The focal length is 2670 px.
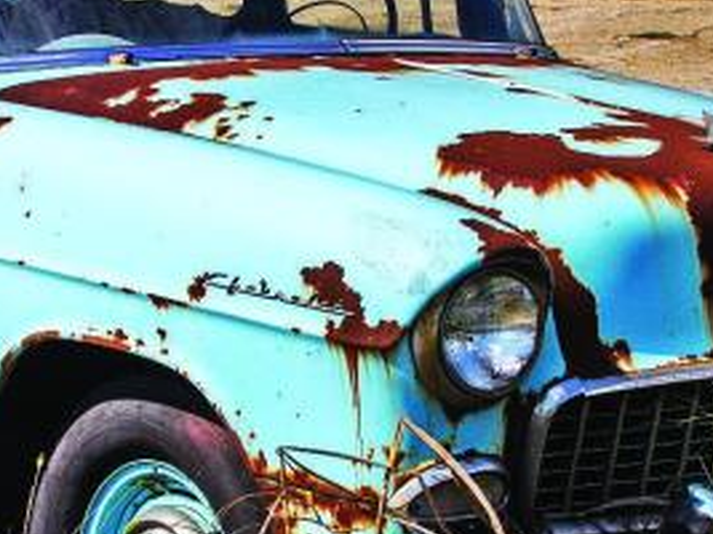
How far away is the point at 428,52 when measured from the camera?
534cm

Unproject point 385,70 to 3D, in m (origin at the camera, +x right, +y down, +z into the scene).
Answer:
(0.06, -0.37, 5.03)

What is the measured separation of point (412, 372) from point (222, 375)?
33cm

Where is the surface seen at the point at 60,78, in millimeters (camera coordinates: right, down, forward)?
(-527, -335, 4729)

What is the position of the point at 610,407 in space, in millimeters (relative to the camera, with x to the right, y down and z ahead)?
(371, 205, 3954)

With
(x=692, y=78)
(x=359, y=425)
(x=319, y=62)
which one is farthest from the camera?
(x=692, y=78)

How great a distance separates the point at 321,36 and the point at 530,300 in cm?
156

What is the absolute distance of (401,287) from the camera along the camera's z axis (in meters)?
3.73

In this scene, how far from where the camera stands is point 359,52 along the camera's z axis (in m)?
5.22

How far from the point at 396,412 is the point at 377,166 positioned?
569 mm

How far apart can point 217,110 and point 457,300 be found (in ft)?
2.74

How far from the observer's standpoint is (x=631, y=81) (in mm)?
5318

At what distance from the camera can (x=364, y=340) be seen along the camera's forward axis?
3742 millimetres

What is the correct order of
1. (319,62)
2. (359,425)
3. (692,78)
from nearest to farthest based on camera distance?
(359,425) < (319,62) < (692,78)

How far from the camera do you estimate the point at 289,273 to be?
151 inches

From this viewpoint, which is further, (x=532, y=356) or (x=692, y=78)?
(x=692, y=78)

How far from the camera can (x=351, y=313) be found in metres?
3.76

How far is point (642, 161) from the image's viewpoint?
14.0 ft

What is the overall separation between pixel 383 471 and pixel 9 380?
0.86 m

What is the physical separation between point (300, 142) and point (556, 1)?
864 cm

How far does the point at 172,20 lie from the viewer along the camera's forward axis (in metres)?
5.15

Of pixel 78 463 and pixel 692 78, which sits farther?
pixel 692 78

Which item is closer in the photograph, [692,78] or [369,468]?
[369,468]
